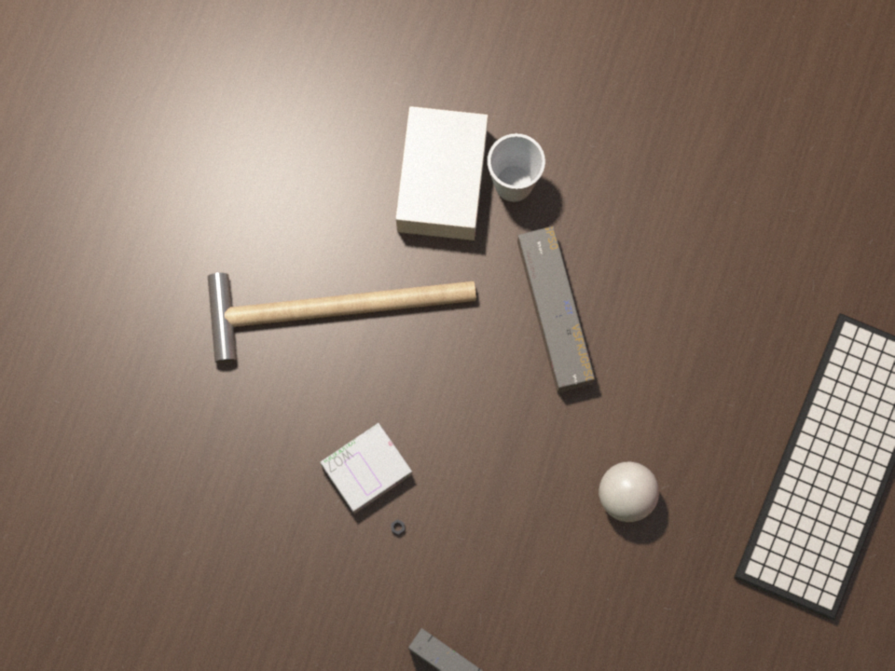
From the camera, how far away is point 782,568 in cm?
223.0

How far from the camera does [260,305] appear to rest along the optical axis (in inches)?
90.26

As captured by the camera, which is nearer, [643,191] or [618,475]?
[618,475]

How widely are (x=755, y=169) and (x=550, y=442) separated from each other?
0.442 meters

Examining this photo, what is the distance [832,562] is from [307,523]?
2.099ft

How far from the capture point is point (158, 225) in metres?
2.336

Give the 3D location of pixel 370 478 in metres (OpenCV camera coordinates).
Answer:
(-0.094, 0.174, 2.242)

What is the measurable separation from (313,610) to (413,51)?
0.727 meters

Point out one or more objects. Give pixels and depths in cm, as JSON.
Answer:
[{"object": "box", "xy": [441, 173], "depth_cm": 228.8}, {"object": "ball", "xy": [628, 491], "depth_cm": 219.4}]

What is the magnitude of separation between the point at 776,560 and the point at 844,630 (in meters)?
0.118

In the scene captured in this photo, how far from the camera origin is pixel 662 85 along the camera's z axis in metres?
2.376

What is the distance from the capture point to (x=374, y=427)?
88.77 inches

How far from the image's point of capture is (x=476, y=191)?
2284 millimetres

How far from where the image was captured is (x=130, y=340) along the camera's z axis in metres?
2.305

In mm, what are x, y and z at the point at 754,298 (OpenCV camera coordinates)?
(386, -46, 2317)

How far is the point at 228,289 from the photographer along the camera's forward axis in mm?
2300
